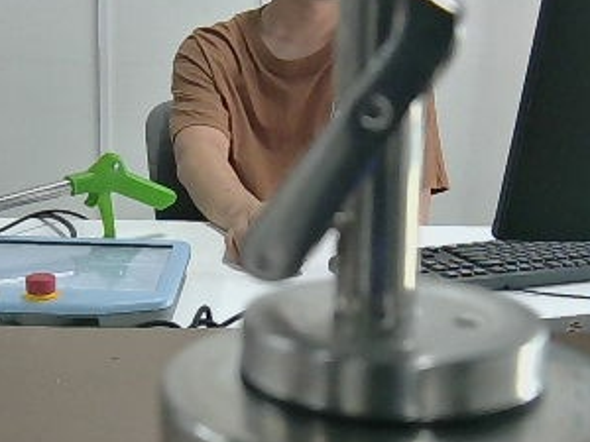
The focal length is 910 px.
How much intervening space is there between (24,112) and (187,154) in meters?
1.18

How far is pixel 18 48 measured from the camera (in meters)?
2.39

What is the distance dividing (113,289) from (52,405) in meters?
0.43

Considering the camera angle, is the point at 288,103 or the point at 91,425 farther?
the point at 288,103

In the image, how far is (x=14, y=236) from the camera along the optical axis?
1065 mm

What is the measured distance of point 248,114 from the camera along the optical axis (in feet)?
5.18

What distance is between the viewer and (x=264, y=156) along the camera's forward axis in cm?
158.4

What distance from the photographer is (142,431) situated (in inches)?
18.49

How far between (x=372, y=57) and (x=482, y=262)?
930mm

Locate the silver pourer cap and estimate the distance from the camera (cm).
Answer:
[396,411], 20.5 cm

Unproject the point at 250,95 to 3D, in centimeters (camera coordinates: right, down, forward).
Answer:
(-7.6, -21.5, 157.8)

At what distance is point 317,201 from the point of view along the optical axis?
0.699 ft

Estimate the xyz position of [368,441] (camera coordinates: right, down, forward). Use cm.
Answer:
(1.7, 4.9, 20.1)

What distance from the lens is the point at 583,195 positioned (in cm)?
74.6

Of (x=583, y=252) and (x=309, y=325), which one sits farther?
(x=583, y=252)

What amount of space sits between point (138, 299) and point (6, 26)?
5.595 feet

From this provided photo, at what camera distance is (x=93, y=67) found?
7.944 ft

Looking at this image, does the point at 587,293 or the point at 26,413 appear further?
the point at 587,293
